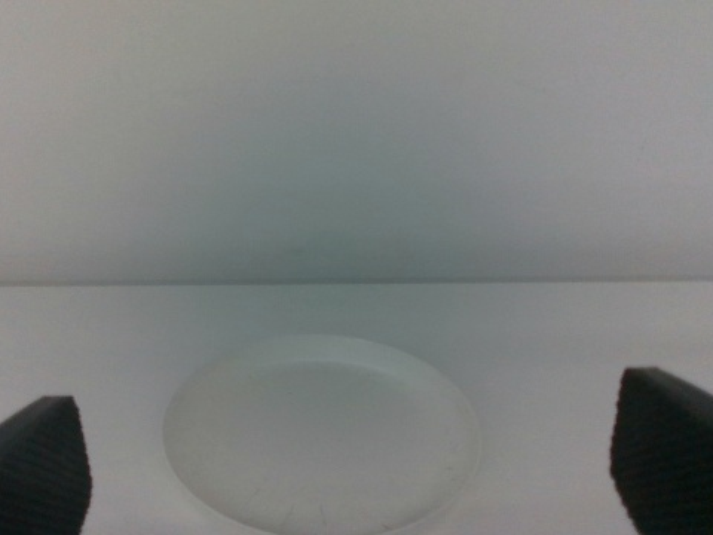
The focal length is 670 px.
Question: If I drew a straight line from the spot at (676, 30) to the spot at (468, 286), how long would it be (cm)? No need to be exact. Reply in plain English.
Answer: Going straight from the spot at (676, 30) to the spot at (468, 286) covers 28 cm.

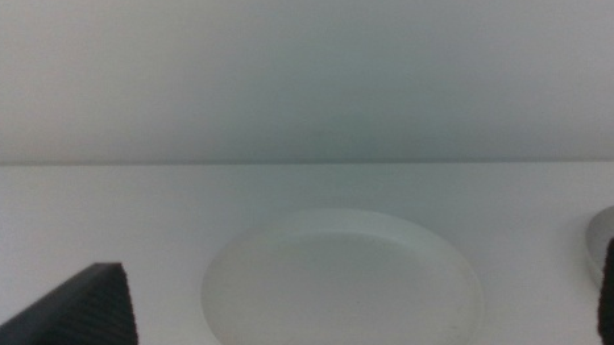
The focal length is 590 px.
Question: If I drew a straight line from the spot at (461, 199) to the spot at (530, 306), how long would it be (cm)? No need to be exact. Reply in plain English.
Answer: Going straight from the spot at (461, 199) to the spot at (530, 306) covers 15 cm.

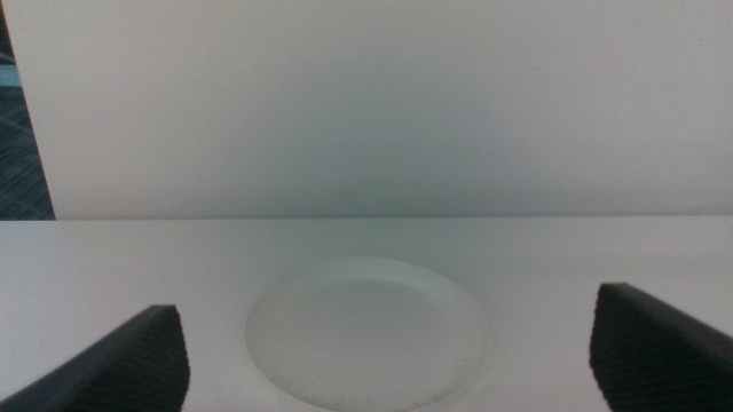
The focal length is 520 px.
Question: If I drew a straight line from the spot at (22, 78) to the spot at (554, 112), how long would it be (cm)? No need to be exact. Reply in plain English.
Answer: Going straight from the spot at (22, 78) to the spot at (554, 112) covers 59 cm.

